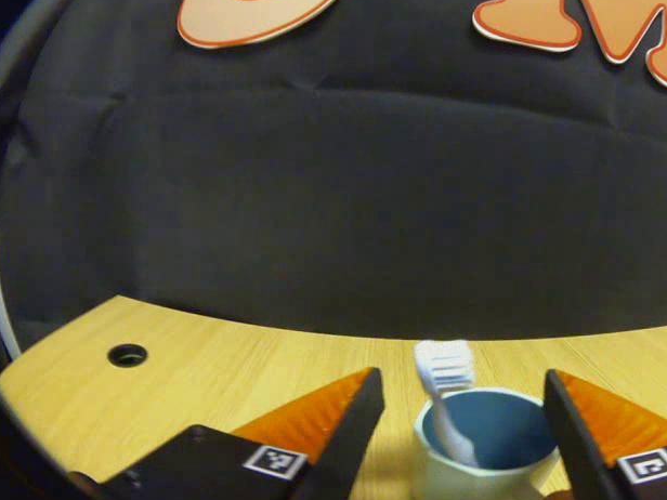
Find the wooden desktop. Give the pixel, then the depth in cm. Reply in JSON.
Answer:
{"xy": [221, 371], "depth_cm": 35.6}

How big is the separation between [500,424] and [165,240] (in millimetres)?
477

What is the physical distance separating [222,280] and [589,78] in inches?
20.83

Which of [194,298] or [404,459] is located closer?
[404,459]

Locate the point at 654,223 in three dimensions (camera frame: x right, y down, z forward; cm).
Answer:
(37.8, -3.2, 28.1)

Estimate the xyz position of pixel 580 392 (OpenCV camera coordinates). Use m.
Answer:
(0.090, 0.068, 0.100)

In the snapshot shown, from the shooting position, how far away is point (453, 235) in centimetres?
35.7

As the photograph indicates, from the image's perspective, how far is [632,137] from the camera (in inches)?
9.93

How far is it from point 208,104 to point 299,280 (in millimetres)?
269

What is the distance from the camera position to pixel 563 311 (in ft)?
1.173

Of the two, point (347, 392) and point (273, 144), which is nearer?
point (347, 392)

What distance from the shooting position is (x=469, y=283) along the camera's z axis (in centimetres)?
37.4

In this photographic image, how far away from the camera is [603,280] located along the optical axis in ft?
1.077

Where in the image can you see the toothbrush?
(442,369)

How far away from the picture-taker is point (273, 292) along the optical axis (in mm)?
448

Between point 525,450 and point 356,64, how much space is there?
40.1 cm

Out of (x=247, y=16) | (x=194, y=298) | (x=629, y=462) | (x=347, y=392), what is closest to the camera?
(x=629, y=462)

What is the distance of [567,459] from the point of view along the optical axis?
7.9 cm

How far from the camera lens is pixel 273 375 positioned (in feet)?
1.164

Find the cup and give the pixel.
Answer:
(488, 459)
